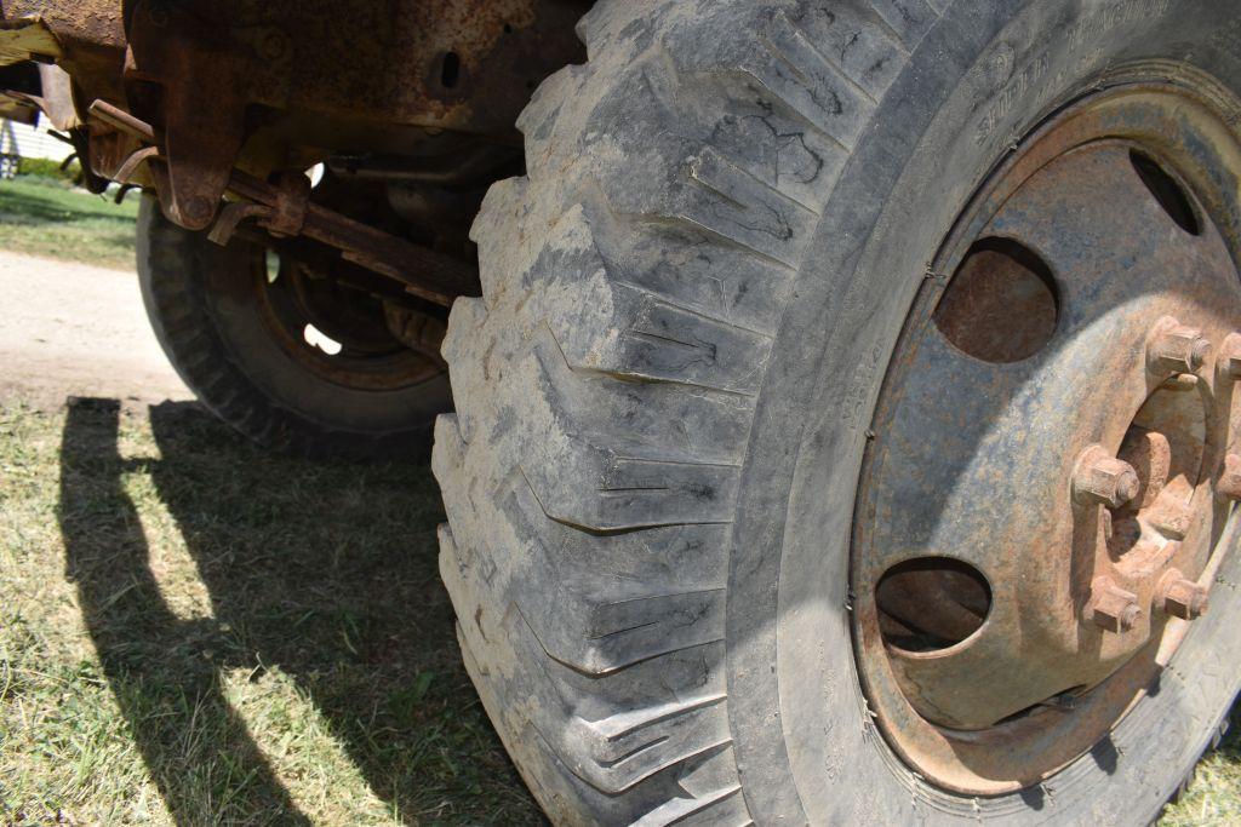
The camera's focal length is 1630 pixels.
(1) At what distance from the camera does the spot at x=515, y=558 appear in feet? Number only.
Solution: 6.0
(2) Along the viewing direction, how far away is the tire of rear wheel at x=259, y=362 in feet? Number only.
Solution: 10.6
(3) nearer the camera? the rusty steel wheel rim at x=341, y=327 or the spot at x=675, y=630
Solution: spot at x=675, y=630
